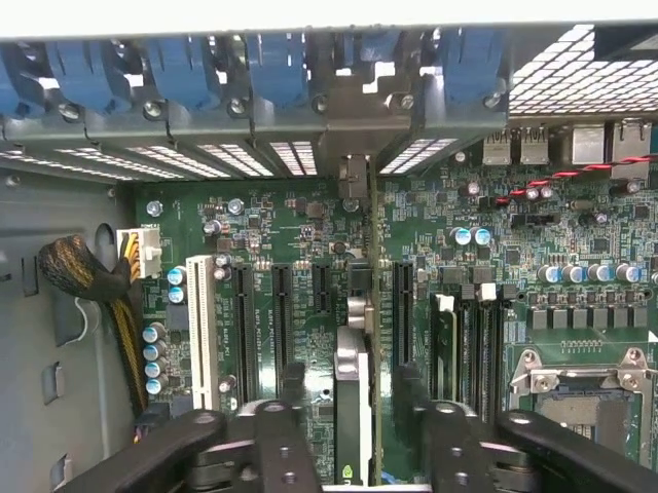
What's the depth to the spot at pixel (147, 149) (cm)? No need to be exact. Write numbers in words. twelve centimetres
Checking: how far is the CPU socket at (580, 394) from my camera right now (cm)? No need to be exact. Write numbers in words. twenty-one centimetres
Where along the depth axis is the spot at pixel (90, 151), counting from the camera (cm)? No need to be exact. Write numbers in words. twelve centimetres
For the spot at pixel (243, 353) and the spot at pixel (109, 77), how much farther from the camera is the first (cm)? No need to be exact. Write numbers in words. thirteen centimetres
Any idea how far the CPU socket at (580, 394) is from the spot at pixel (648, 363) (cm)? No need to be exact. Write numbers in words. four centimetres
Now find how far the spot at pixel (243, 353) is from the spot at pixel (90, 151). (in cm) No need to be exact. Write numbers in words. thirteen centimetres
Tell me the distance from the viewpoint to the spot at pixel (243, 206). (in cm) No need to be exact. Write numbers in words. twenty-one centimetres
